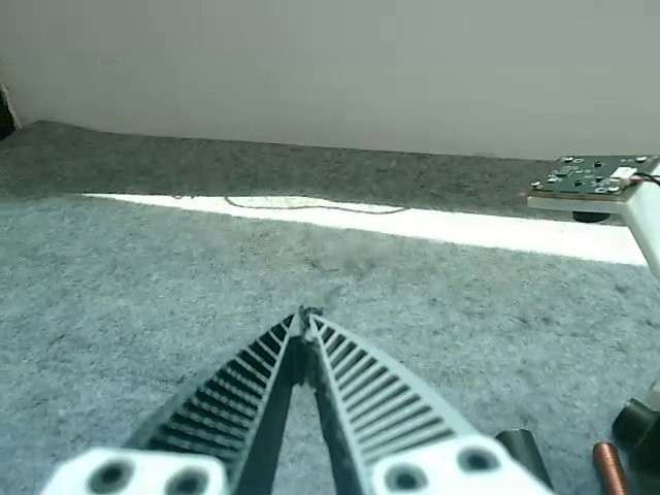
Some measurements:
Question: Find the depth of the point at 571,260. Measure in centimeters. Round it.
Answer: 32 cm.

Question: The point at 578,59 or the point at 304,305, which one's closer?
Answer: The point at 304,305.

Question: What's the spatial distance between the point at 441,329 and the point at 304,305? Measure in centimeters. Round it.
Answer: 9 cm.

Question: How far from the point at 155,422 is the point at 578,59? Measure in centimeters. Round it.
Answer: 42 cm.

Question: Which object has the greater depth, the point at 155,422 or the point at 441,329?
Answer: The point at 441,329.

Question: What's the distance from my viewpoint to the point at 603,434? Measure in centimeters. Round it.
Answer: 22 cm.

